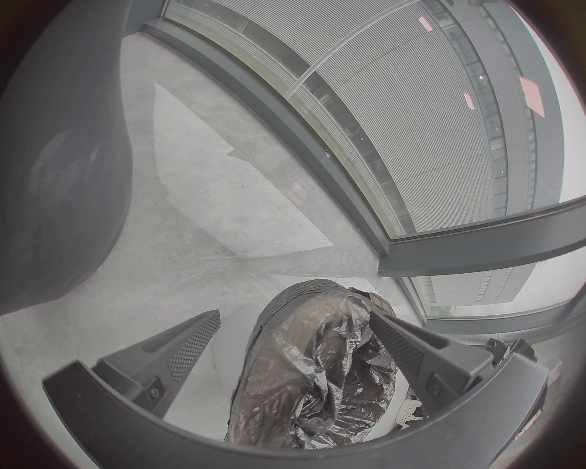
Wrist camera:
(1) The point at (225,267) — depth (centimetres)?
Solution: 28.4 cm from the camera.
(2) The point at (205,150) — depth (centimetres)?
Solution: 28.5 cm from the camera.
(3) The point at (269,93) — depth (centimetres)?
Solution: 35.7 cm from the camera.
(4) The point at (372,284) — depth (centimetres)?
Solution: 63.4 cm from the camera.
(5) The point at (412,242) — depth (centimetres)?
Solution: 59.8 cm from the camera.
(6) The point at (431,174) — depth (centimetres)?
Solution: 36.6 cm from the camera.
